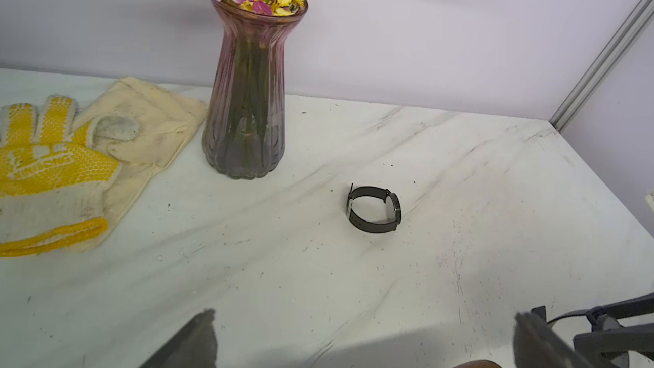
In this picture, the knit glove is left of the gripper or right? Left.
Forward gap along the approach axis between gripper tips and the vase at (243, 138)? 11.9 inches.
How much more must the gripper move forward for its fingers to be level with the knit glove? 8.9 inches.
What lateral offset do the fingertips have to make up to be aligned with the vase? Left 5.9 inches.
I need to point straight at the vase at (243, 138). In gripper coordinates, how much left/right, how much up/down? Left 5.9 inches, down 3.7 inches.
